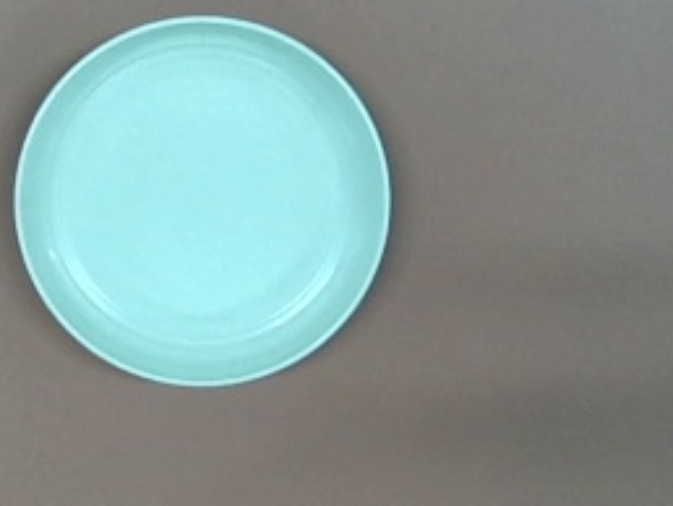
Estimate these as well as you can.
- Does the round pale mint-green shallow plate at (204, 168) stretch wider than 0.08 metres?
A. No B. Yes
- B
